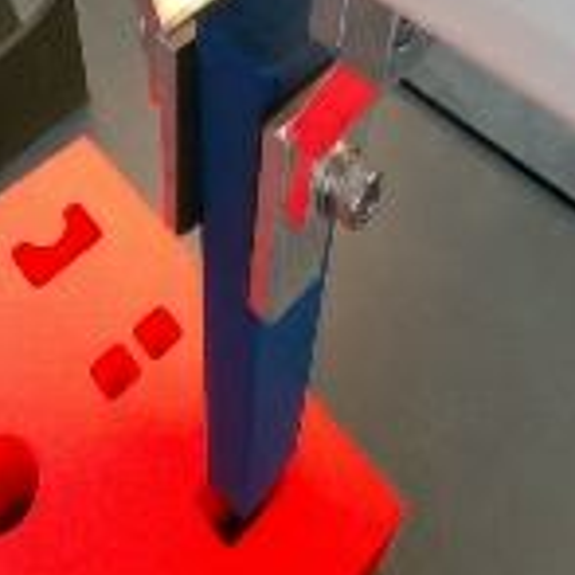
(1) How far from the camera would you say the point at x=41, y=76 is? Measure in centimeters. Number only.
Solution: 39.1
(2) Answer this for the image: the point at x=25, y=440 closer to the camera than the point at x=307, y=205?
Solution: No.
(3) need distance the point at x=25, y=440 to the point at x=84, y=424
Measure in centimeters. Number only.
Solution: 2.5
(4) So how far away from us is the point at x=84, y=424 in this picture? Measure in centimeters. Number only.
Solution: 25.3
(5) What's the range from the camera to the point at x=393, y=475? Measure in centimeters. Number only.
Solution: 31.3
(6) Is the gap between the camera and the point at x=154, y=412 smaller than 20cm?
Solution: No.
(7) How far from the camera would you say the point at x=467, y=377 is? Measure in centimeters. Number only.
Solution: 34.6
